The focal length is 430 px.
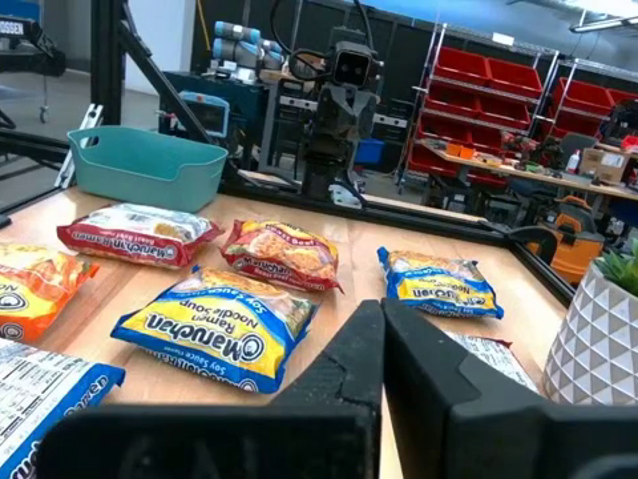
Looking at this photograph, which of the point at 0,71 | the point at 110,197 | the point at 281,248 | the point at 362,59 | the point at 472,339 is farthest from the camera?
the point at 0,71

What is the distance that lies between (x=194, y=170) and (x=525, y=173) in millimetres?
2867

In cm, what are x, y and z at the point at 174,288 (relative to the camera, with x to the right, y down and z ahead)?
(-12.5, 4.2, 38.0)

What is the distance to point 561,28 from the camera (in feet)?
14.820

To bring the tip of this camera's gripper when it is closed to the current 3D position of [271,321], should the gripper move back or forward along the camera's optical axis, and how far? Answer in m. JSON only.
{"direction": "forward", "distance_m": 0.240}

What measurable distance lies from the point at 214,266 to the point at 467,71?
14.595 feet

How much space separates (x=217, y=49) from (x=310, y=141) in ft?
7.725

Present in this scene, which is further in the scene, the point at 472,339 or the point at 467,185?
the point at 467,185

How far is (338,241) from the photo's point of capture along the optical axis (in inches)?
25.38

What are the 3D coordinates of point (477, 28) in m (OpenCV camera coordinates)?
(1.714, -2.272, 4.555)

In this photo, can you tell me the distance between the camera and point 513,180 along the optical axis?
309.3 cm

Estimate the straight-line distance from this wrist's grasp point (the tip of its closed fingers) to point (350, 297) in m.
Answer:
0.384

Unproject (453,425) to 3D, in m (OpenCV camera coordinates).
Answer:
(0.018, 0.024, 0.055)

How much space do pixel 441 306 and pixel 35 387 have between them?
1.225ft

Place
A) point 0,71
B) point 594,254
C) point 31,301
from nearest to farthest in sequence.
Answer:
1. point 31,301
2. point 0,71
3. point 594,254

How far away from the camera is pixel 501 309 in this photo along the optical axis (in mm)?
489

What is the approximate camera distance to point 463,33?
14.263 ft

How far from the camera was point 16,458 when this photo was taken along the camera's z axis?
21.1cm

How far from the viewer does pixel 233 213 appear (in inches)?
26.30

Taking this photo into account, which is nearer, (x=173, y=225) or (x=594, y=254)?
(x=173, y=225)

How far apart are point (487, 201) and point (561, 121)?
2174mm

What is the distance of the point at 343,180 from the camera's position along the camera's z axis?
2.557 ft

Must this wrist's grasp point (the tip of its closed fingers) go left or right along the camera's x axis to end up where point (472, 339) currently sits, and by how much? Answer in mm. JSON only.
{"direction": "right", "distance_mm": 126}

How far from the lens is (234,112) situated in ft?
8.819

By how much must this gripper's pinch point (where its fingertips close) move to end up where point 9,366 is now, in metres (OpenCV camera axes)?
(-0.193, 0.054, 0.145)

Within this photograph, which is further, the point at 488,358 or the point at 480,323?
the point at 480,323

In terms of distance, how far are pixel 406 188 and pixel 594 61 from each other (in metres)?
2.548
